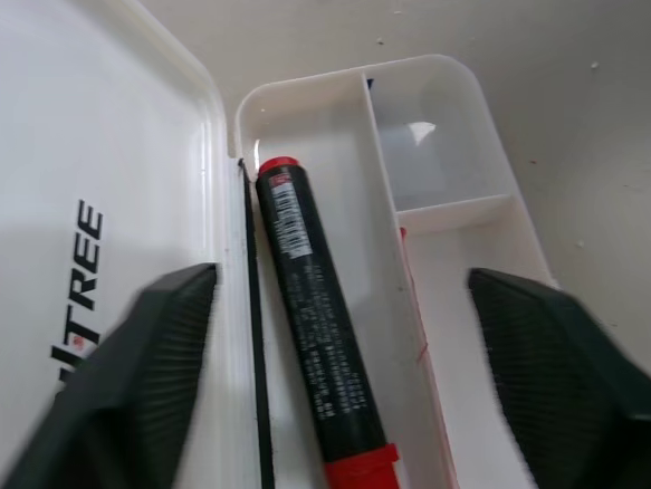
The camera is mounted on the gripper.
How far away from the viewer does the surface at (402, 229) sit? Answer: 14.0cm
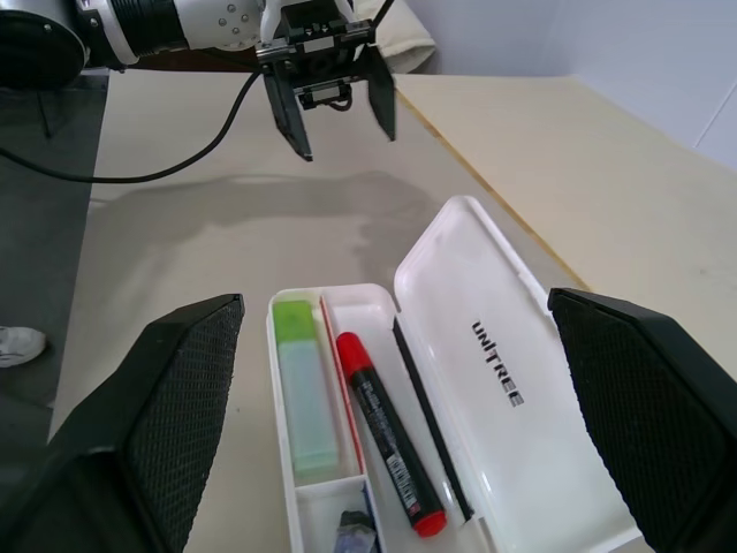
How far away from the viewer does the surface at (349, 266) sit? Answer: 36.4cm
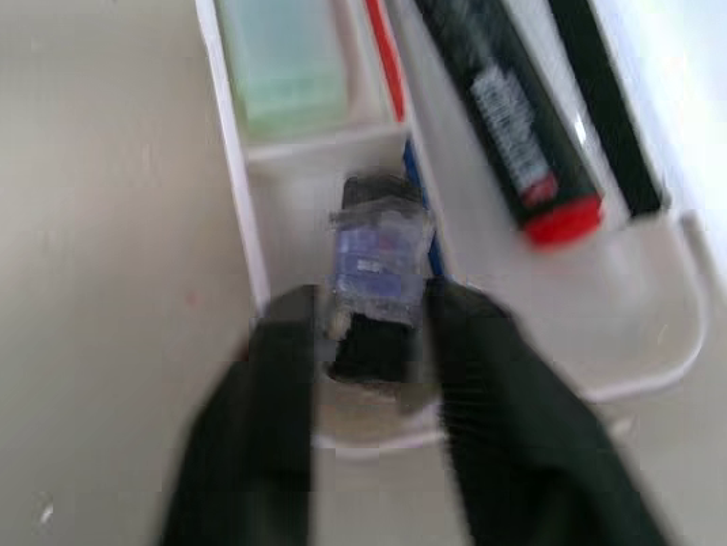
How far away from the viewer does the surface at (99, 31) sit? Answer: 12.3cm
